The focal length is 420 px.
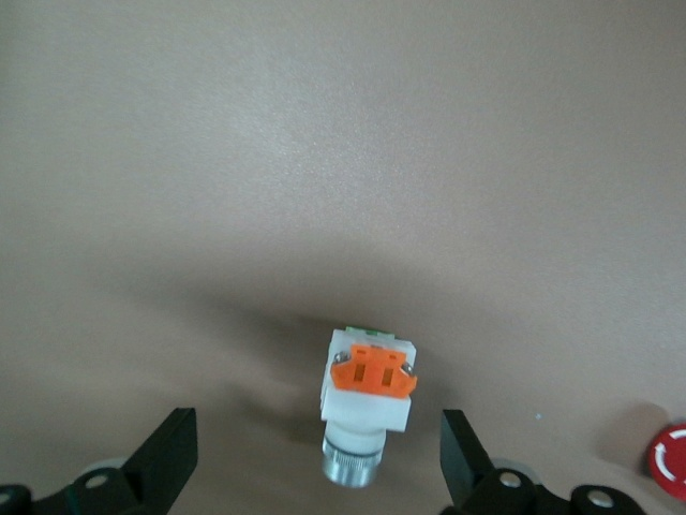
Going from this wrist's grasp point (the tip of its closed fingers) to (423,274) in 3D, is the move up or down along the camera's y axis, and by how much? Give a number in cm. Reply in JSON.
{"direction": "up", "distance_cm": 5.7}

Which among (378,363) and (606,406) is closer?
(378,363)

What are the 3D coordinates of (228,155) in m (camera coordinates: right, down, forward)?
(-0.052, -0.047, 0.184)

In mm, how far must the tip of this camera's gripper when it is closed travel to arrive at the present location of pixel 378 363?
33

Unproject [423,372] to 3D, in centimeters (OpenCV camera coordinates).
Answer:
(3.8, 5.4, 20.2)

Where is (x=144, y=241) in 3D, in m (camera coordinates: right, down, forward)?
(-0.091, -0.009, 0.186)

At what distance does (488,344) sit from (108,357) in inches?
7.07

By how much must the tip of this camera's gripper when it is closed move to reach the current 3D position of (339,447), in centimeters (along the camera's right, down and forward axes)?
(0.7, 1.8, 1.4)

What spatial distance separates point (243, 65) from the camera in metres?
0.180

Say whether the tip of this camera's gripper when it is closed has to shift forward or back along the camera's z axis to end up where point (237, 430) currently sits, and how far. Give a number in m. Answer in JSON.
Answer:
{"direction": "forward", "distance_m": 0.035}

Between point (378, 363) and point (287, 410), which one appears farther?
point (287, 410)

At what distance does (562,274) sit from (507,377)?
57 millimetres

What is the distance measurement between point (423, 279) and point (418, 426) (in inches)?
2.90

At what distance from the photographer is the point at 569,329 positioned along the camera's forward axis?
0.204m

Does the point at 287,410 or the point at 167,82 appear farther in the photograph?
the point at 287,410

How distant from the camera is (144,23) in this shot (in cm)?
17.5

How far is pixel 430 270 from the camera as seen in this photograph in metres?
0.196

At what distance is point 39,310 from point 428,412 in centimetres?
18.8

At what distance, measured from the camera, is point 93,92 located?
177 millimetres

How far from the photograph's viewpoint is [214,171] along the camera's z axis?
184mm

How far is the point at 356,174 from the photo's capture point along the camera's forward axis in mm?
188

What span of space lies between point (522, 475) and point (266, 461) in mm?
135

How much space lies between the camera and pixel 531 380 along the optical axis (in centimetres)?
20.6

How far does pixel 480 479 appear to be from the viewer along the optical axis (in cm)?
11.2

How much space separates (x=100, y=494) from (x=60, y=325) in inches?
4.62
